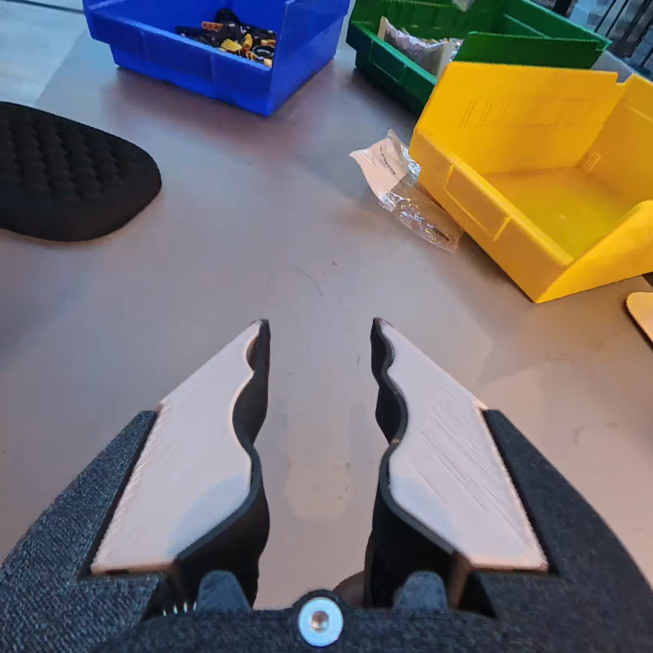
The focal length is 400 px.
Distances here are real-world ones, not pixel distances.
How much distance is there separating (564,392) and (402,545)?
25.9 cm

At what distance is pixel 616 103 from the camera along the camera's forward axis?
494 millimetres

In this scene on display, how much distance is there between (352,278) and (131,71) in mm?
382

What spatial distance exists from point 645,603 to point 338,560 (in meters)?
0.149

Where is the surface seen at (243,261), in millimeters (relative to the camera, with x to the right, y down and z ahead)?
(-62, -46, 306)

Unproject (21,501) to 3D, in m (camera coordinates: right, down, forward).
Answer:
(-0.137, 0.079, 0.171)

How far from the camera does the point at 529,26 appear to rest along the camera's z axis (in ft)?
2.181

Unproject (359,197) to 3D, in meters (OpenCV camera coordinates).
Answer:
(0.032, -0.121, 0.398)

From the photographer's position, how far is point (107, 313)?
25.0 cm

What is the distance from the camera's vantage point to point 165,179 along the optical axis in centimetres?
35.5

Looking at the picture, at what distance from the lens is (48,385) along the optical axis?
21.0 centimetres

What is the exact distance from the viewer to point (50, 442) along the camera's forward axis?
19.1 centimetres

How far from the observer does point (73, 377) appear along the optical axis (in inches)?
8.52

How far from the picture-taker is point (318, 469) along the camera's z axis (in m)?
0.206

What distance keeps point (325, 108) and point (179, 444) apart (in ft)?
1.719

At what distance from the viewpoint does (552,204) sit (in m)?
0.456
